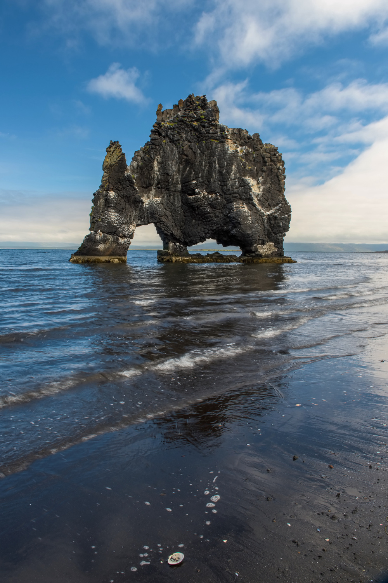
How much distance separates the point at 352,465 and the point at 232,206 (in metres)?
43.0

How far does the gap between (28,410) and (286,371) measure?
13.9 feet

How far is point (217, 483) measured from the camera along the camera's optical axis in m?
2.78

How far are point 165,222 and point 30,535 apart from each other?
42.2 meters

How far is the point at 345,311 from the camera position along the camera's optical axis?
1226 centimetres

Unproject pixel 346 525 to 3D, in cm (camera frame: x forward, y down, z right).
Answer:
(234, 177, 115)

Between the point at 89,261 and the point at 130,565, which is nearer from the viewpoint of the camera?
the point at 130,565

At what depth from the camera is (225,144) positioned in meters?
42.1

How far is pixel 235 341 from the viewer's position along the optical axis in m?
7.67

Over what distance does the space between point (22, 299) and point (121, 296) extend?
13.6 ft

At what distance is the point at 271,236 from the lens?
155 feet

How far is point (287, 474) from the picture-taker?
114 inches

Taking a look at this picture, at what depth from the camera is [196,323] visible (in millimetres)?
9445

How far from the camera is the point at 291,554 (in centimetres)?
208

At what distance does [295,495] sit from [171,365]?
11.9 ft

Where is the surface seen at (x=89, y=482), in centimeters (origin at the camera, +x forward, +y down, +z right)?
(279, 172, -94)

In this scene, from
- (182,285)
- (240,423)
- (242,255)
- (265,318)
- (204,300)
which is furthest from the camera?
(242,255)

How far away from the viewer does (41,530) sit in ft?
7.55

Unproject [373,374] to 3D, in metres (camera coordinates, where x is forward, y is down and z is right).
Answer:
(5.60, 1.51, 3.25)

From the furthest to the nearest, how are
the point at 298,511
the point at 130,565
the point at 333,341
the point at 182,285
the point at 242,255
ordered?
the point at 242,255
the point at 182,285
the point at 333,341
the point at 298,511
the point at 130,565

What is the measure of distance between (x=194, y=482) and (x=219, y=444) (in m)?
0.66

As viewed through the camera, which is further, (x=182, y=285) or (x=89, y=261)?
(x=89, y=261)

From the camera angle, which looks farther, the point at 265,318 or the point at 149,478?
the point at 265,318
